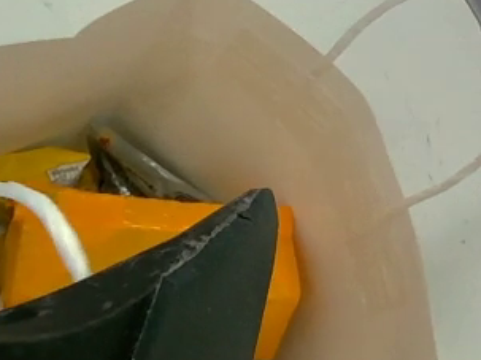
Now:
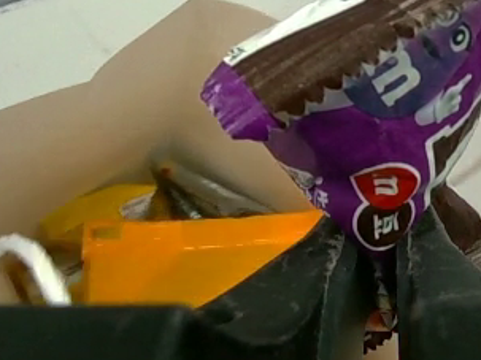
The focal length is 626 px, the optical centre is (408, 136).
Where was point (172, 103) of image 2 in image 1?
[131, 74]
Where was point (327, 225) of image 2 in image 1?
on the gripper
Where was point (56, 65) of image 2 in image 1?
out of view
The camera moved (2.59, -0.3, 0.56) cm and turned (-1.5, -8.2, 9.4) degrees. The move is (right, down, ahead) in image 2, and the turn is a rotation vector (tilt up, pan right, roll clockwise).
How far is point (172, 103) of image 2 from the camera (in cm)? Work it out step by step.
In image 1: (131, 74)
Lens distortion: small
With the camera's turn undone = (131, 74) rotated by (1.5, 8.2, -9.4) degrees = (224, 98)
Parallax in x = 224 - 172 = 52 px
Pixels from centre = 224 - 408 = -184 px
Depth = (focal length · move right - pixels from centre · move ahead) / parallax = (626 · 2.59 - (-184) · 0.56) / 52 = (1621.34 - (-103.04)) / 52 = 1724.38 / 52 = 33.2 cm
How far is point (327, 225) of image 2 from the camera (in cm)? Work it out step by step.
In image 1: it moves with the camera, so can't triangulate
Depth by eye ≈ 11.7 cm
